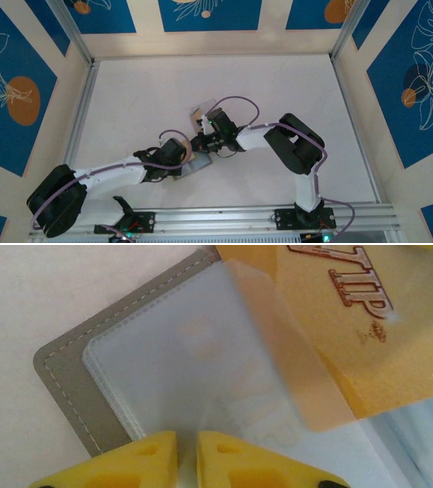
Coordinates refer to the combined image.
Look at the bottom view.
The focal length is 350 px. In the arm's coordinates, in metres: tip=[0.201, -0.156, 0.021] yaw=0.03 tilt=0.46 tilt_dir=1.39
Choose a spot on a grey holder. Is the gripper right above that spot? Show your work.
Grey holder: pixel (66, 373)
Going straight down, the gripper lands at: (186, 445)
Gap right in the image ~ -0.033 m
Gap up in the image ~ 0.020 m
Image right, in the arm's axes = (cos(yaw), sin(yaw)) = (cos(0.03), sin(0.03)) = (1.000, 0.030)
Image up, in the arm's axes = (-sin(yaw), cos(yaw)) = (-0.030, 1.000)
Move = gap right * image right + gap up * image up = -0.033 * (1.000, 0.030) + 0.020 * (-0.030, 1.000) = (-0.034, 0.019) m
New position = tip + move = (0.201, -0.156) + (-0.034, 0.019) = (0.167, -0.137) m
Length of the move = sqrt((-0.034)**2 + 0.019**2) = 0.039 m
Lined up (within 0.02 m)? 0.039 >= 0.02, so no
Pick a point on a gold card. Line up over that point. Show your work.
Gold card: pixel (313, 259)
Going straight down, the gripper lands at: (186, 445)
Gap right in the image ~ 0.030 m
Gap up in the image ~ 0.049 m
Image right, in the arm's axes = (cos(yaw), sin(yaw)) = (cos(0.03), sin(0.03)) = (1.000, 0.030)
Image up, in the arm's axes = (-sin(yaw), cos(yaw)) = (-0.030, 1.000)
Move = gap right * image right + gap up * image up = 0.030 * (1.000, 0.030) + 0.049 * (-0.030, 1.000) = (0.029, 0.050) m
New position = tip + move = (0.201, -0.156) + (0.029, 0.050) = (0.230, -0.106) m
Length of the move = sqrt(0.029**2 + 0.050**2) = 0.058 m
Lined up before moving (within 0.02 m)? 0.058 >= 0.02, so no
